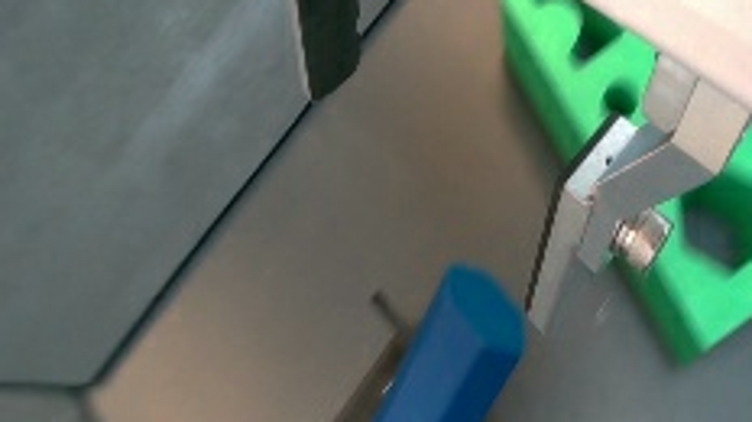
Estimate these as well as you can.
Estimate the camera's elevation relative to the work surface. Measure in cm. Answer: 36.0 cm
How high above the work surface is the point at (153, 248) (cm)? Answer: 2.3 cm
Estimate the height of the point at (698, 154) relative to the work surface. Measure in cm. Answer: 26.8 cm
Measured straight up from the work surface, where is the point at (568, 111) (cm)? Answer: 4.8 cm
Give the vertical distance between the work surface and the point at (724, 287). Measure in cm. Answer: 4.9 cm
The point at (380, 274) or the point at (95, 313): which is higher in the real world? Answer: The point at (95, 313)
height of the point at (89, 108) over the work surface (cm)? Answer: 8.2 cm
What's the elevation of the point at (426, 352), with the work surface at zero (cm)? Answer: 11.5 cm
